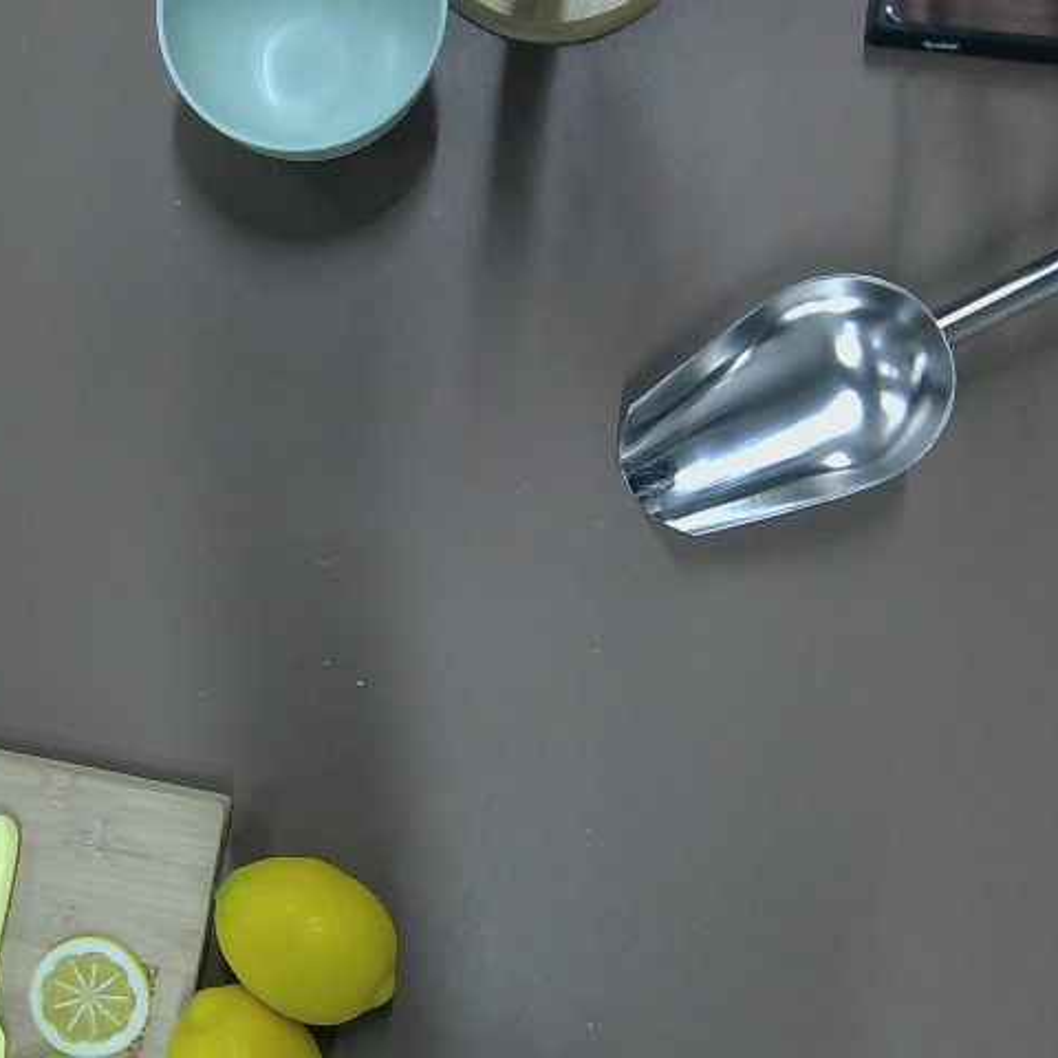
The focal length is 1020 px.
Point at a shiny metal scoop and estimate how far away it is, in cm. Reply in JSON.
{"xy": [825, 391], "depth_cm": 47.4}
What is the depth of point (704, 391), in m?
0.48
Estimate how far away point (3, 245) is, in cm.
53.1
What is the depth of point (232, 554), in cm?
51.6
